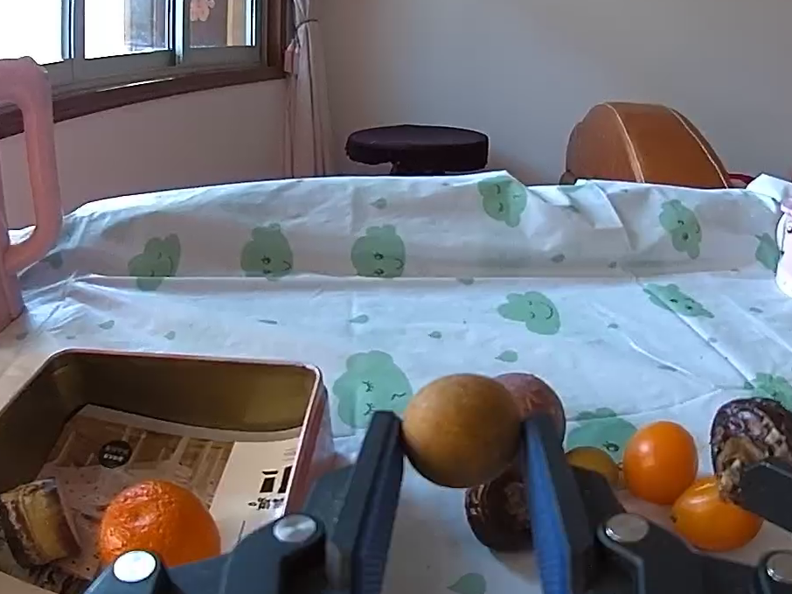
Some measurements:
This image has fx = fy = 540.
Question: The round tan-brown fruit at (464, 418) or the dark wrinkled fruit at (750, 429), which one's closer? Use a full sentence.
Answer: Between the dark wrinkled fruit at (750, 429) and the round tan-brown fruit at (464, 418), the one closer to the camera is the round tan-brown fruit.

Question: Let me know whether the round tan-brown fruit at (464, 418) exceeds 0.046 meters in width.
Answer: No.

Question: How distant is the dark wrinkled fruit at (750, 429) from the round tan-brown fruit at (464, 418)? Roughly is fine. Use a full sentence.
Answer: In the real scene, the round tan-brown fruit at (464, 418) and the dark wrinkled fruit at (750, 429) are separated by 9 centimeters, point to point.

